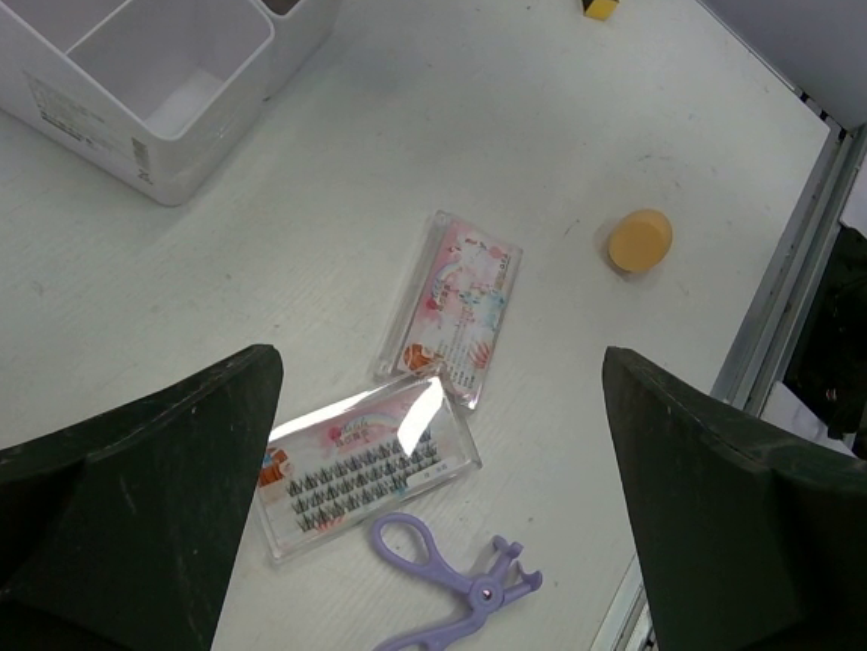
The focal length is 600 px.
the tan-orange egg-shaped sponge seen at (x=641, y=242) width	1.9 in
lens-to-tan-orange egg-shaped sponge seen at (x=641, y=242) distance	16.4 in
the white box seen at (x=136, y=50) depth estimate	11.4 in
